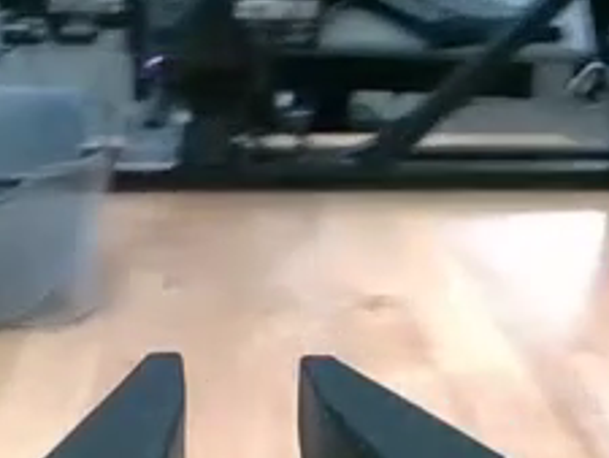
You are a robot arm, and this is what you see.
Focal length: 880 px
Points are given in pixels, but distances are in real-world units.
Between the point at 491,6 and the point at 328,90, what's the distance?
206 mm
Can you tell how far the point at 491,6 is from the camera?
1062 mm
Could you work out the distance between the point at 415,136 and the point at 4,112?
379 mm
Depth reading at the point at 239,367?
483 mm
